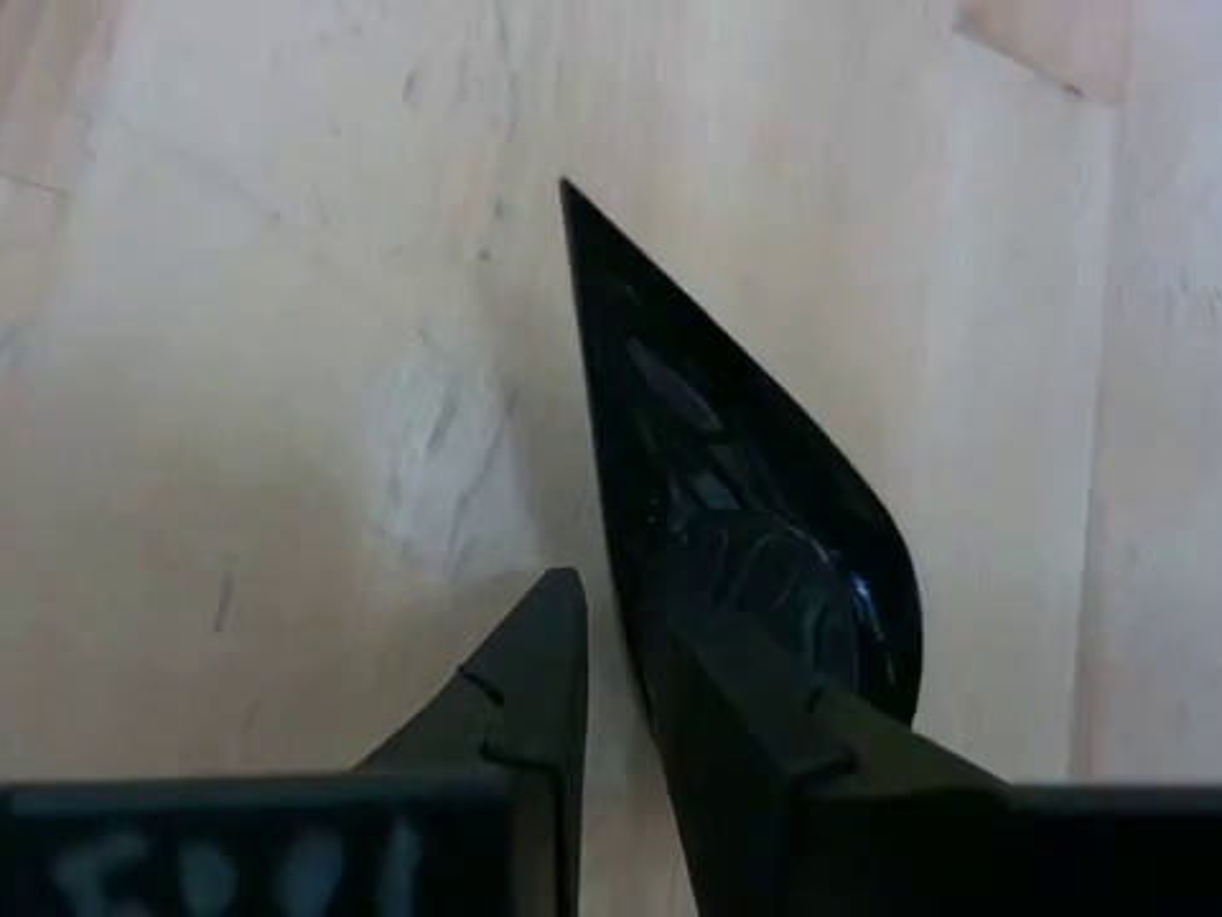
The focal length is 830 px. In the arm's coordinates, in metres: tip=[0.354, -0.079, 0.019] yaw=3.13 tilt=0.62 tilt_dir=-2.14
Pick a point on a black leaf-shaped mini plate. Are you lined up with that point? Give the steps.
Black leaf-shaped mini plate: at (752, 510)
Spot straight below the gripper: (594, 609)
Gap right in the image ≈ 0.020 m
Gap up in the image ≈ 0.013 m
Image right, in the arm's axes = (cos(yaw), sin(yaw)) = (cos(3.13), sin(3.13)) = (-1.000, 0.012)
Image up, in the arm's axes = (-sin(yaw), cos(yaw)) = (-0.012, -1.000)
Move = gap right · image right + gap up · image up = 0.020 · (-1.000, 0.012) + 0.013 · (-0.012, -1.000) = (-0.020, -0.013) m
Target = tip + move = (0.354, -0.079) + (-0.020, -0.013) = (0.334, -0.092) m
Length of the move = √((-0.020)² + (-0.013)²) = 0.024 m
Lined up (within 0.02 m)? 0.024 ≥ 0.02, so no
